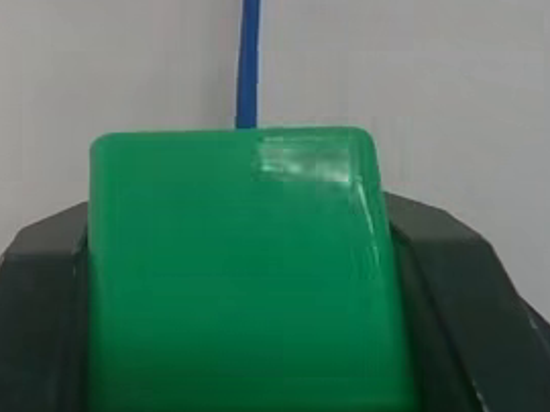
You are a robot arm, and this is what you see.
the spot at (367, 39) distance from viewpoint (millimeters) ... 120
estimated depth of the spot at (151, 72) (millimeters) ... 114
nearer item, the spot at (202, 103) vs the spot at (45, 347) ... spot at (45, 347)
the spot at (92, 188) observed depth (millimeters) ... 75
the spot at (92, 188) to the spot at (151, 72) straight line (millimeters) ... 43
